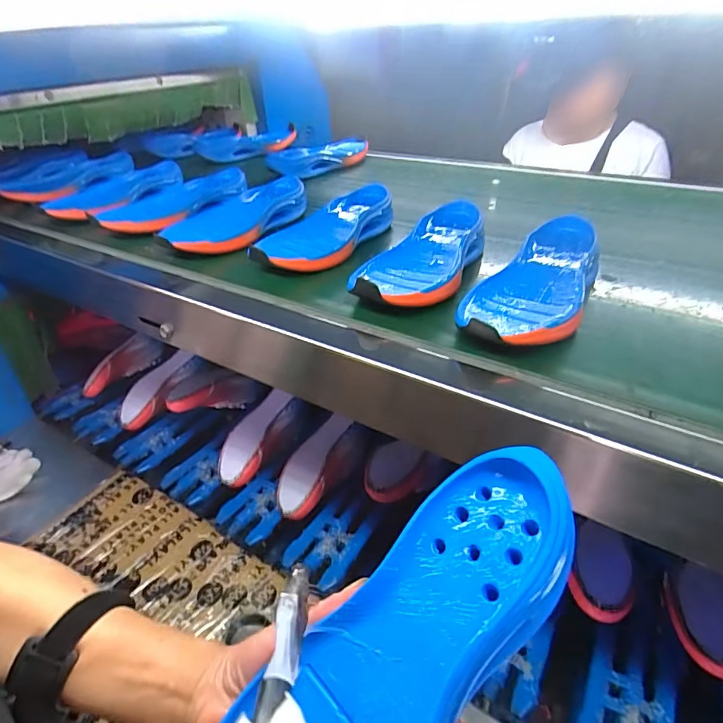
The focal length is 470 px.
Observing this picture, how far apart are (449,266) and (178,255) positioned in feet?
1.118

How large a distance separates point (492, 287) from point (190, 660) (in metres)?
0.383

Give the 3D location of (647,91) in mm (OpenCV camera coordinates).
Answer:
(611, -575, 993)

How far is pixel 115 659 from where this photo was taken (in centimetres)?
29.1

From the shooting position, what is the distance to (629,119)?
1.064m

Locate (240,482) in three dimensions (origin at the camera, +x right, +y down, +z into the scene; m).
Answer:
(-0.207, 0.207, 0.794)

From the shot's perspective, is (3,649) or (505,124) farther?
(505,124)

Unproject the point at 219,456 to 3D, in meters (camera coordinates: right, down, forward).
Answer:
(-0.257, 0.172, 0.843)

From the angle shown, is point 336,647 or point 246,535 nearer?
point 336,647

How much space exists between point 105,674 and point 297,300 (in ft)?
1.121

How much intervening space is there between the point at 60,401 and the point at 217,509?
19.01 inches

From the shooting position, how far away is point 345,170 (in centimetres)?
90.2

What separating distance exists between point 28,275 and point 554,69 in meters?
1.015

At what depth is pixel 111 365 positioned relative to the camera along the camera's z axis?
1039mm

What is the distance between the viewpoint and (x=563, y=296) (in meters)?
0.439

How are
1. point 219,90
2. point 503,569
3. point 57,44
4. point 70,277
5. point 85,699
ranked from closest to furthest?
point 503,569 → point 85,699 → point 70,277 → point 57,44 → point 219,90

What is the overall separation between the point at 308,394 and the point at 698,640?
48.0 cm

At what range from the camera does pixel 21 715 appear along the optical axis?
11.27 inches

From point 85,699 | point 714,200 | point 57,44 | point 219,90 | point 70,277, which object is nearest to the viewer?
point 85,699

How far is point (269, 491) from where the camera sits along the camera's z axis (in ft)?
2.595

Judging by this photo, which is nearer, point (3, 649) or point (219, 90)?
point (3, 649)

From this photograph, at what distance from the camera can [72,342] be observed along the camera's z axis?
41.84 inches

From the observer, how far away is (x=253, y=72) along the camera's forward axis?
106.2 centimetres
